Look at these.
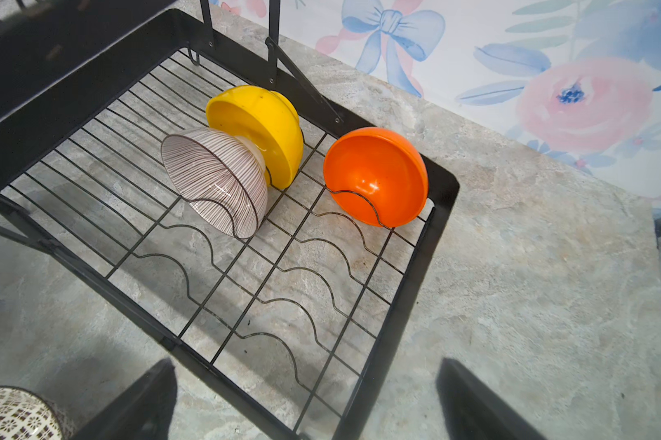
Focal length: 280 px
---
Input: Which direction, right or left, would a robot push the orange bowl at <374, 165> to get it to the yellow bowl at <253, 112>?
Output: left
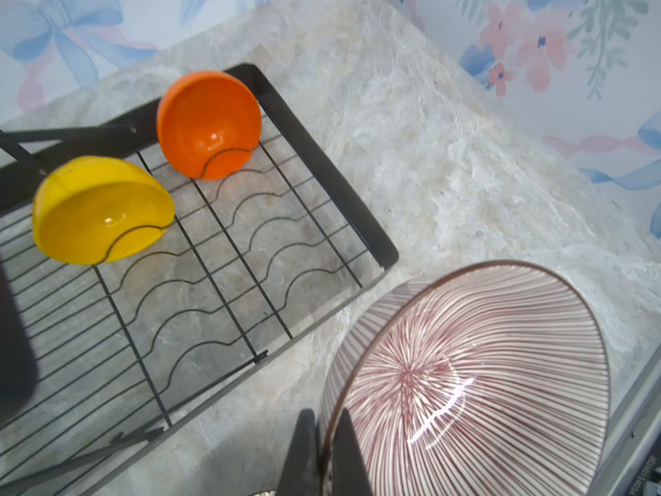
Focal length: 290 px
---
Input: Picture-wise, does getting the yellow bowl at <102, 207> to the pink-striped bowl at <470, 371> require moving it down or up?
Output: down
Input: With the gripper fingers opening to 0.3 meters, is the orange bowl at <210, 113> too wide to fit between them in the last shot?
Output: no
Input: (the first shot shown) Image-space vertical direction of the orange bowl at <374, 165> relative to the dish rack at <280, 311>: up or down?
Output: up
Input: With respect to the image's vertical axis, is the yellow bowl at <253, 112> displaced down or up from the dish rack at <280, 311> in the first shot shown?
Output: up
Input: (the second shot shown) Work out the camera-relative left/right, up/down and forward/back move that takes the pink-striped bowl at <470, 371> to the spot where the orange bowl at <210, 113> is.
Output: left: 0.193 meters, up: 0.197 meters and forward: 0.181 meters
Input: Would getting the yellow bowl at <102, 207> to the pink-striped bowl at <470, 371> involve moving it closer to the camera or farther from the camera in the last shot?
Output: closer
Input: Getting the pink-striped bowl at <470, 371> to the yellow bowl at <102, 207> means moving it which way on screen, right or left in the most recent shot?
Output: left
